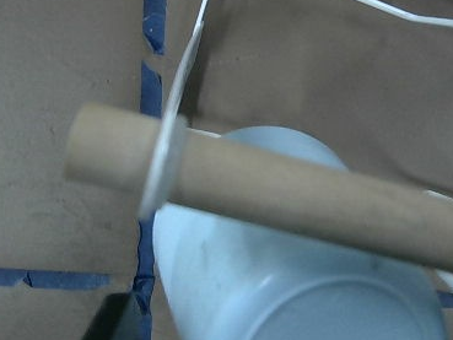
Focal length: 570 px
Operator: Can you confirm the wooden dowel at (x=233, y=179) lies to the right of the end effector?
A. No
B. Yes
Robot: A
